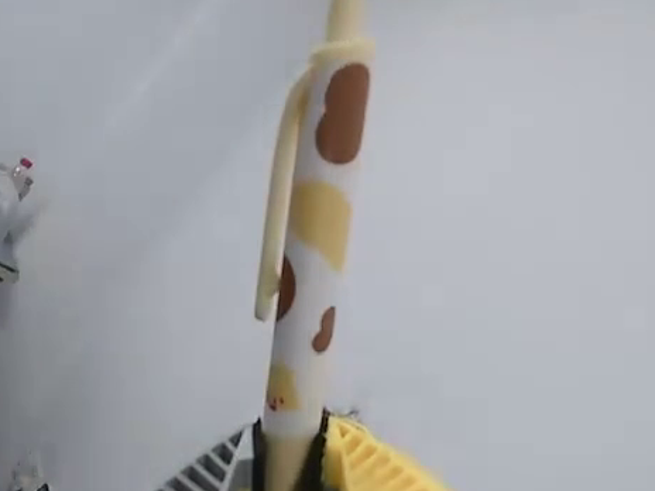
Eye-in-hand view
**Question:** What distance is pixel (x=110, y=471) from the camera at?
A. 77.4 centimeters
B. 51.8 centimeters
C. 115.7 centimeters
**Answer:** C. 115.7 centimeters

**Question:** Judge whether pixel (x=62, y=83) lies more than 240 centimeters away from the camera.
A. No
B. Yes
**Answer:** A. No

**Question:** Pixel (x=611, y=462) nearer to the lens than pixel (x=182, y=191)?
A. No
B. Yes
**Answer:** B. Yes

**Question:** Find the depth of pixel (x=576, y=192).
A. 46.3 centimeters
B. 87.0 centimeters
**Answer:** B. 87.0 centimeters

